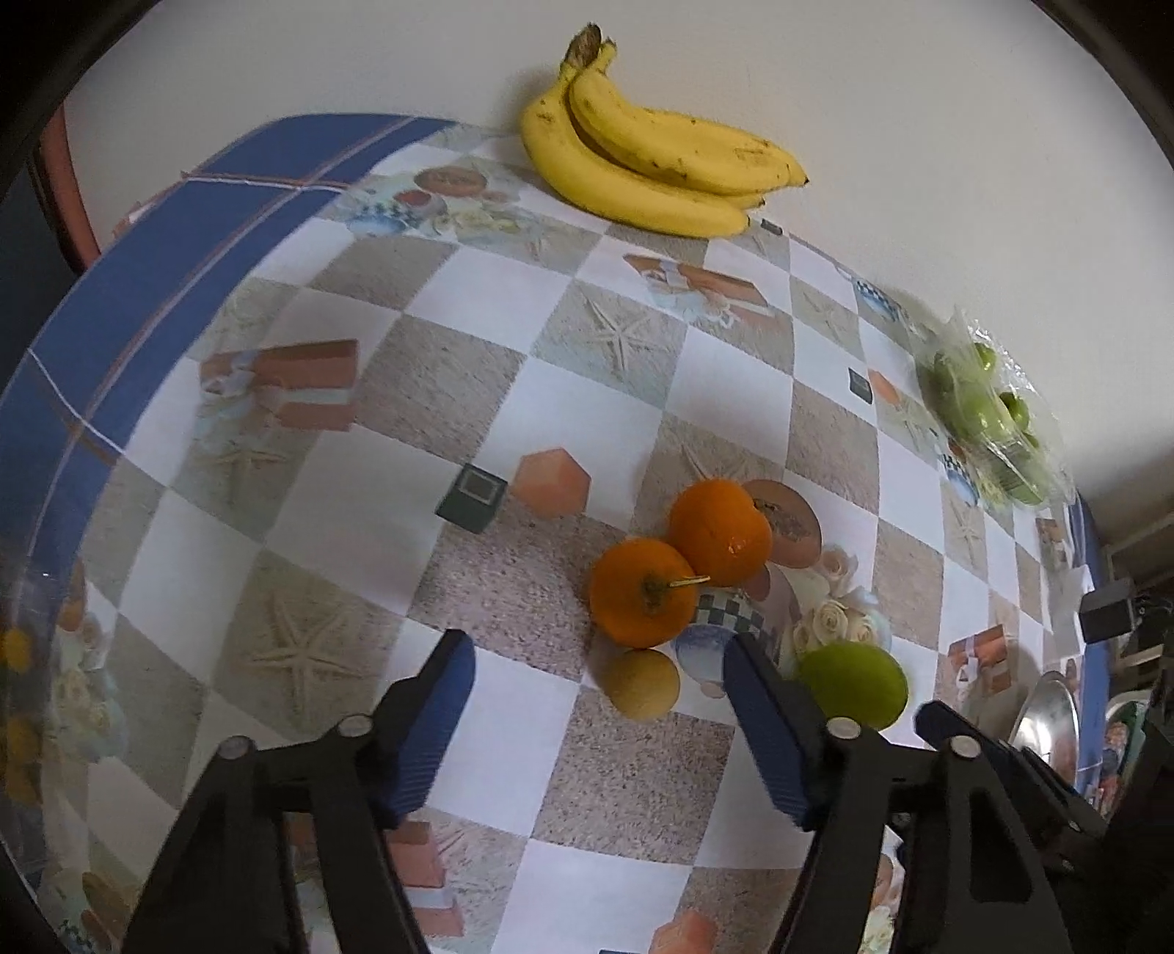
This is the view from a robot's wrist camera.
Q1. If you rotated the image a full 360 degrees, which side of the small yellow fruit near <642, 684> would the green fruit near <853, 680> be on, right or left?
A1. right

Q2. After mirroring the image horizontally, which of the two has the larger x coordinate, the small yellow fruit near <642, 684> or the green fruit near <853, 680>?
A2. the small yellow fruit

